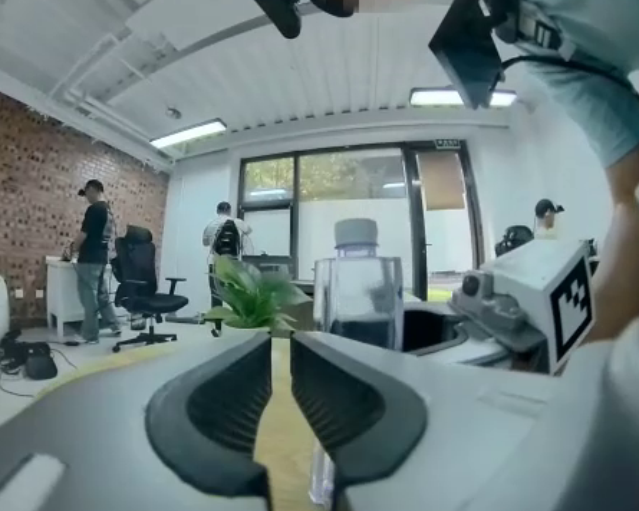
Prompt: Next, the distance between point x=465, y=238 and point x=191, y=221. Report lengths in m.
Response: Around 4.03 meters

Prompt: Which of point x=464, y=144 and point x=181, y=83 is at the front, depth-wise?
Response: Point x=181, y=83

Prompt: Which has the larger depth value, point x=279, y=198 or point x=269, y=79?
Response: Point x=279, y=198

